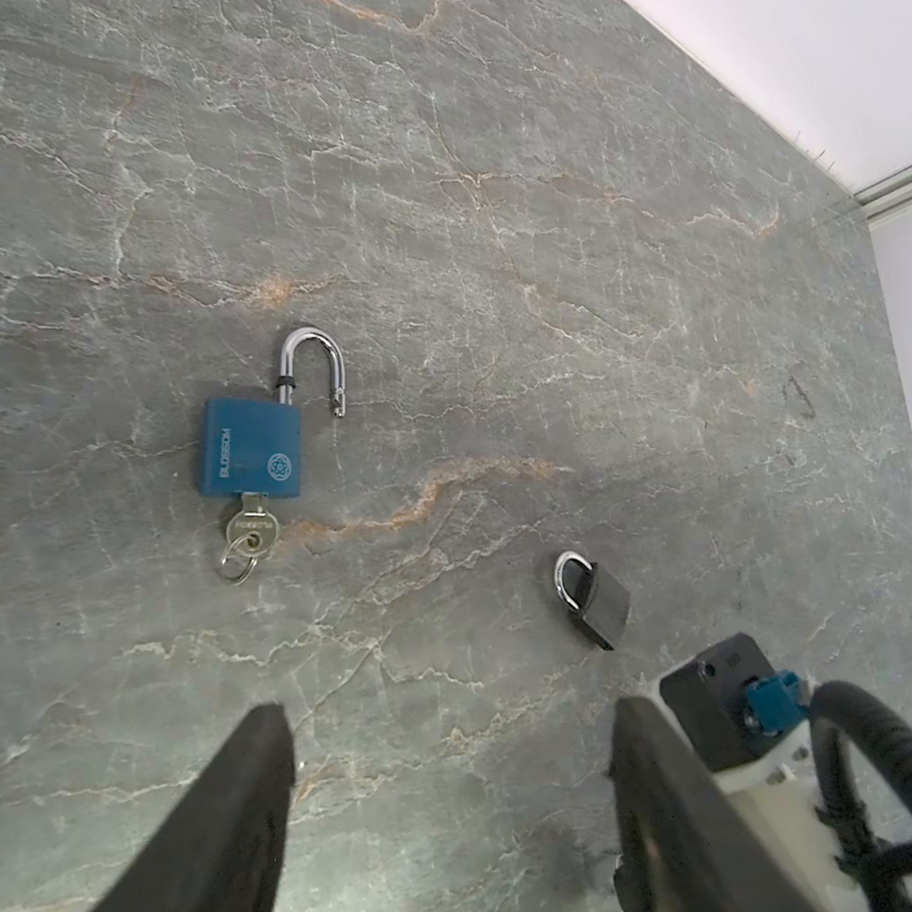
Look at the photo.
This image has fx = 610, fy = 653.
Query: When the blue padlock at pixel [251, 453] is moved to the dark padlock at pixel [594, 602], does it go right or left in the photo?
Result: right
Query: quick one: in the image, would the blue padlock at pixel [251, 453] go down or up to get to the dark padlock at pixel [594, 602]?
Result: down
